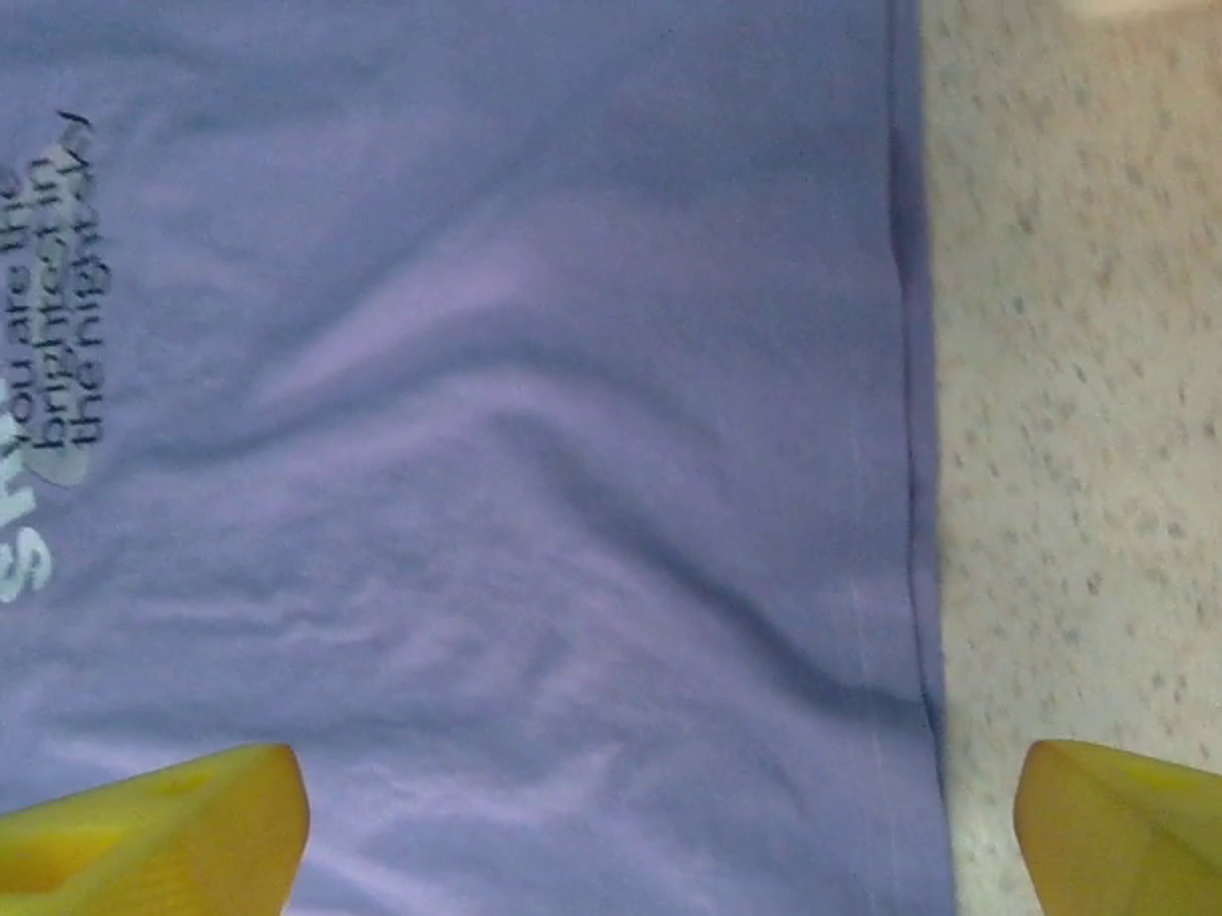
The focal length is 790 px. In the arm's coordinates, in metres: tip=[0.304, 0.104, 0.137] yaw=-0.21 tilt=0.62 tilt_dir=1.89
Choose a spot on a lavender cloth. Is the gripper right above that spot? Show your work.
Lavender cloth: pixel (468, 427)
Spot straight below the gripper: (815, 646)
Error right in the image ≈ -0.107 m
Error up in the image ≈ 0.065 m
Image right, in the arm's axes = (cos(yaw), sin(yaw)) = (cos(-0.21), sin(-0.21)) = (0.978, -0.208)
Image up, in the arm's axes = (-sin(yaw), cos(yaw)) = (0.208, 0.978)
Move = error right × image right + error up × image up = -0.107 × (0.978, -0.208) + 0.065 × (0.208, 0.978) = (-0.091, 0.086) m
Target = tip + move = (0.304, 0.104) + (-0.091, 0.086) = (0.213, 0.190) m
Distance to move = √((-0.091)² + 0.086²) = 0.125 m
Lined up (within 0.02 m)? 0.125 ≥ 0.02, so no
